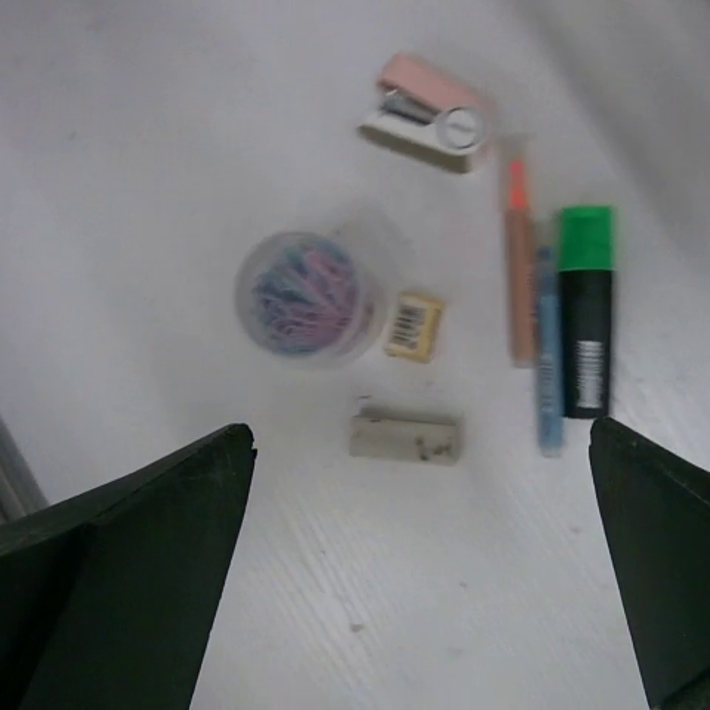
**Question:** Which way should the wrist shift in the image, right or left, to go from hovering above the blue pen at [549, 355] to hovering above the pink stapler?
**Answer:** left

**Question:** Which sideways nudge to the blue pen at [549, 355] is the risky one with the yellow eraser at [413, 327] nearby, right or left from the camera's view?
**Answer:** left

**Question:** To tow the orange pen at [519, 258] closer to the centre of the photo, which side of it should the rope be tied to, right or left?
**Answer:** left

**Question:** If I crop a thin strip at a time from the left side, which of the grey eraser at [404, 434] or the orange pen at [519, 258] stays in the picture longer?
**Answer:** the orange pen

